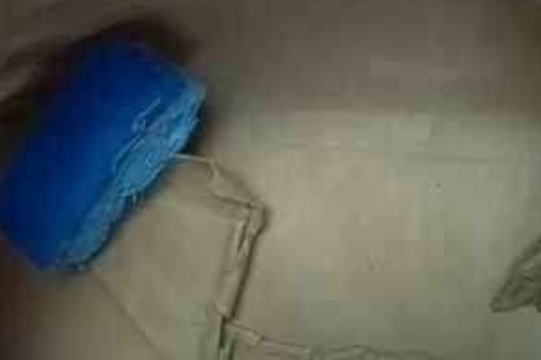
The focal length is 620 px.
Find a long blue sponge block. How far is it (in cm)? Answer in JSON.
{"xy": [96, 152], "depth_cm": 17.3}
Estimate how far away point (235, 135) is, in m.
0.204
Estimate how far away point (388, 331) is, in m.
0.196
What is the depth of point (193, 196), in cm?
20.4
